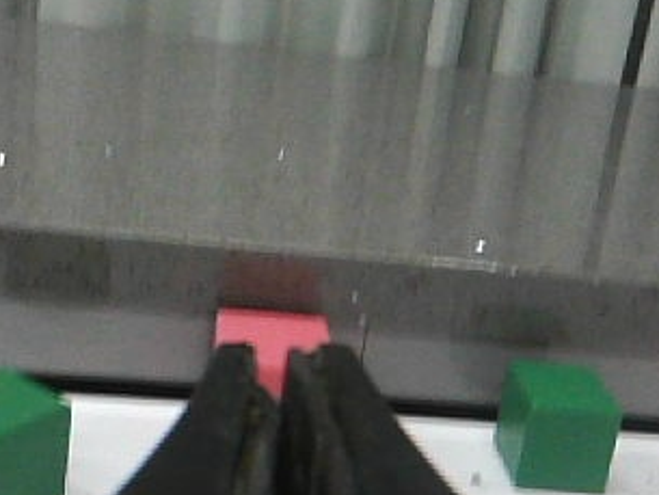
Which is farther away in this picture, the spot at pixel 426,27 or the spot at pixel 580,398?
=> The spot at pixel 426,27 sits farther back.
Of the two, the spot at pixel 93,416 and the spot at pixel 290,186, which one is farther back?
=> The spot at pixel 290,186, by depth.
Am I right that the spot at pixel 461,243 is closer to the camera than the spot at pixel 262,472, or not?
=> Nope.
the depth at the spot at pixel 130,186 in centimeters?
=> Depth: 63.1 cm.
